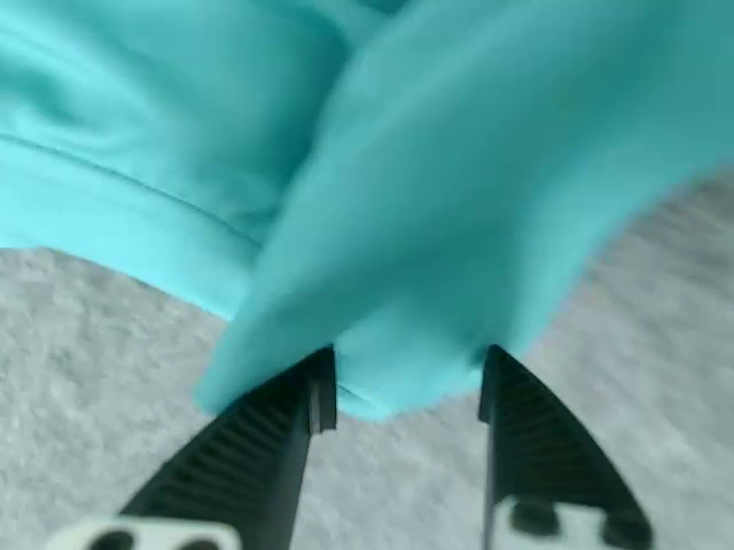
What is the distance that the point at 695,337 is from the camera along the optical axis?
0.141 meters

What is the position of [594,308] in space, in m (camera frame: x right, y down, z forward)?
(0.063, 0.010, 0.140)

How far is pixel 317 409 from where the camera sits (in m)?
0.119

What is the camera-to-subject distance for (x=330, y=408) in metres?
0.121

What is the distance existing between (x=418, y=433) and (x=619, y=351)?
6.4 centimetres

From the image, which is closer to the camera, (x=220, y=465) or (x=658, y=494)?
(x=220, y=465)

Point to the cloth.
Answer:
[459, 172]

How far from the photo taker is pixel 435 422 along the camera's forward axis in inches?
6.42

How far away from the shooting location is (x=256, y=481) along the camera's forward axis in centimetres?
9.0

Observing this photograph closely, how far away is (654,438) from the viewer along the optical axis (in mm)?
157

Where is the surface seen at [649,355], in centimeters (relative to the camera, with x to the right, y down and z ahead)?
(8.1, 2.4, 14.5)

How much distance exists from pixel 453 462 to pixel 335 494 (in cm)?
4.1

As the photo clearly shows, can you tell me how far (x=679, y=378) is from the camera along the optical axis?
0.147 m

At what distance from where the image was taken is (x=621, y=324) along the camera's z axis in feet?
0.465

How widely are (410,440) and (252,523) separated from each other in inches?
3.58

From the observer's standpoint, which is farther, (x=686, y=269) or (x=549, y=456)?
(x=686, y=269)
